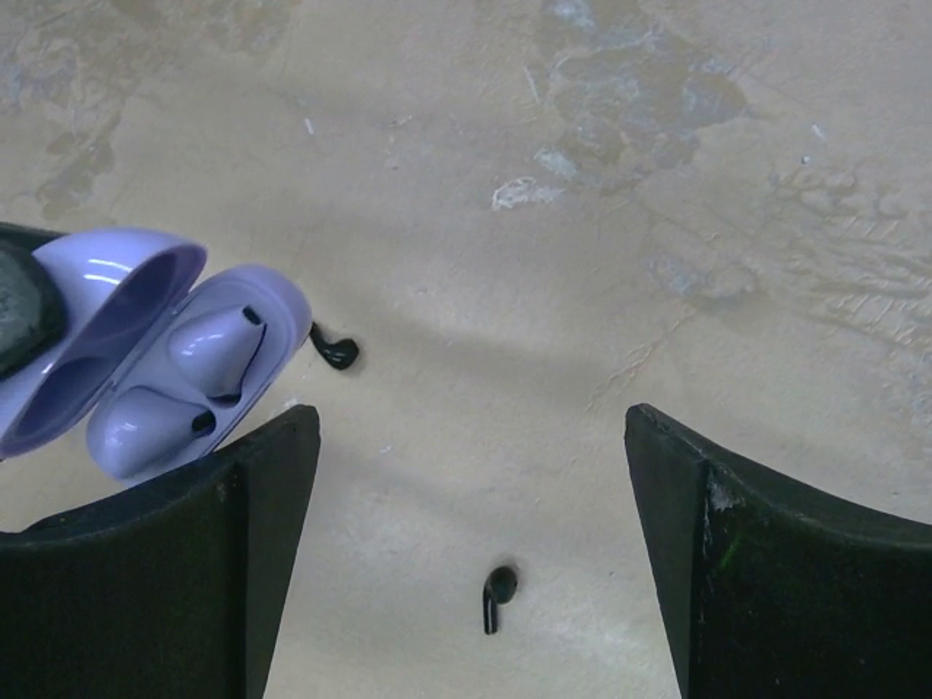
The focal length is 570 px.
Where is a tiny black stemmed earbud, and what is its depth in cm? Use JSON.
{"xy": [500, 589], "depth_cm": 24.9}
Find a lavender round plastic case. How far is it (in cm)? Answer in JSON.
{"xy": [172, 360], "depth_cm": 9.7}
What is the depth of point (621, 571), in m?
0.248
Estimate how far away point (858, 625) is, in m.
0.060
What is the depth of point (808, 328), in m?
0.234
